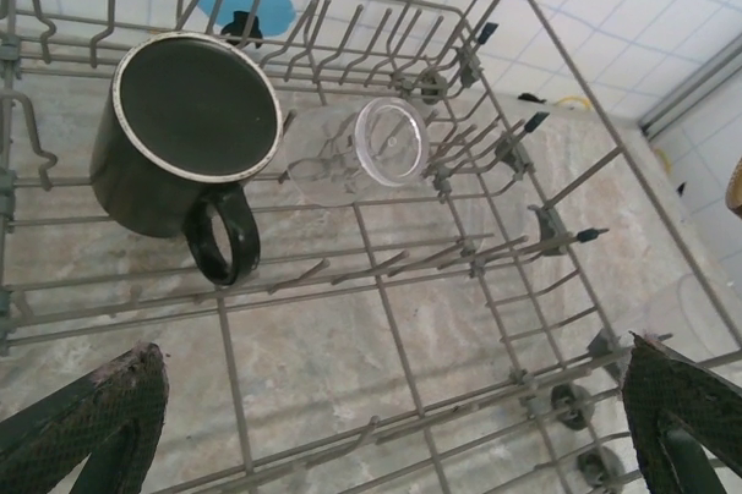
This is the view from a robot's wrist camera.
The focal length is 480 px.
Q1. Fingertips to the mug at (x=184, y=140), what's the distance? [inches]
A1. 6.7 inches

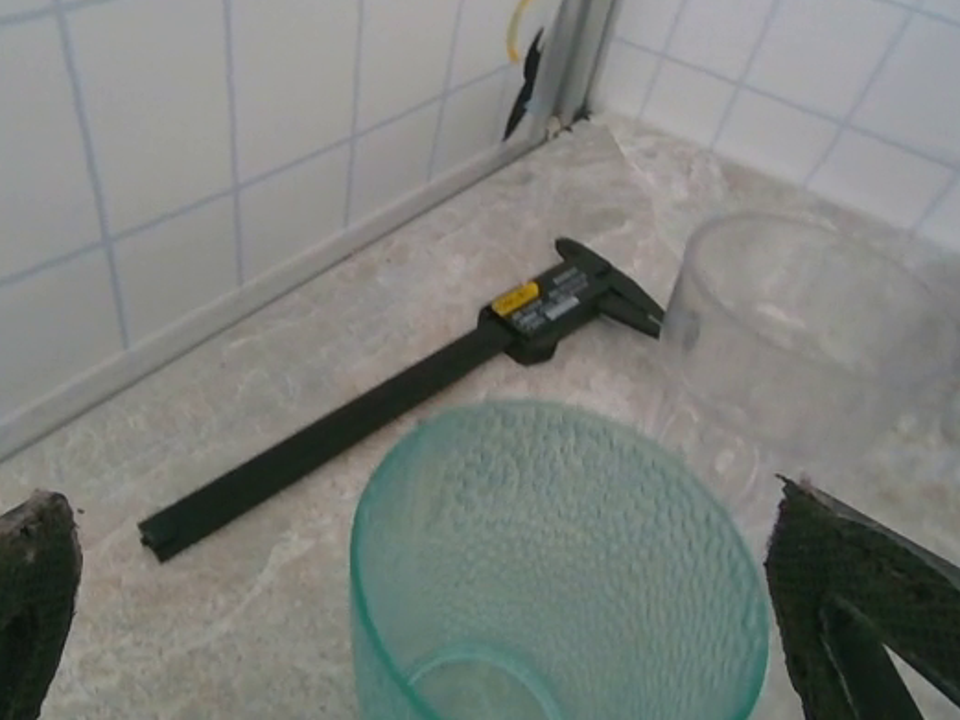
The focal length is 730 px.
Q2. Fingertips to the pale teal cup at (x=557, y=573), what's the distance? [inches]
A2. 4.3 inches

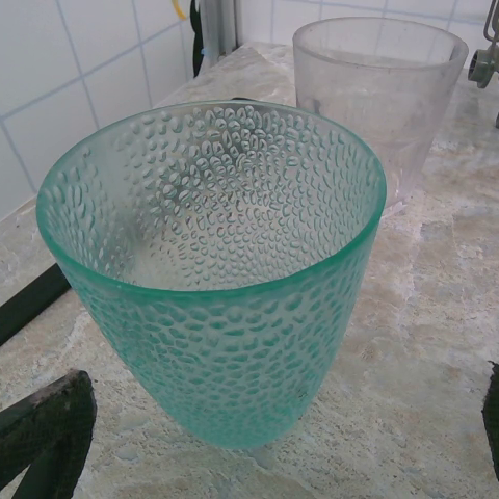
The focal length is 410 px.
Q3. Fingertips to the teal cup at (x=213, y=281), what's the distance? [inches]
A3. 2.8 inches

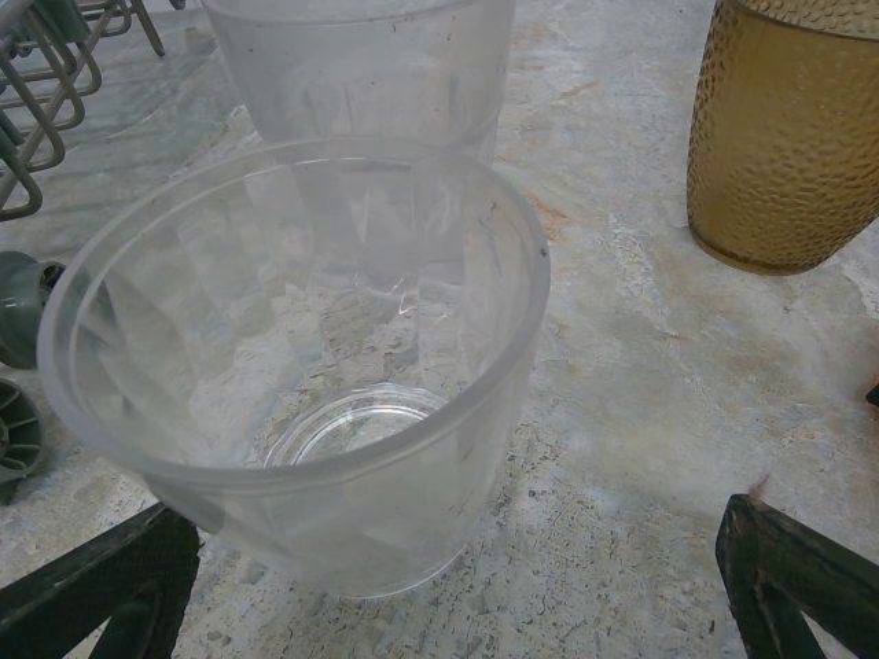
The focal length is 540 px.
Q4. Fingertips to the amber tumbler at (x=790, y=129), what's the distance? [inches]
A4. 5.2 inches

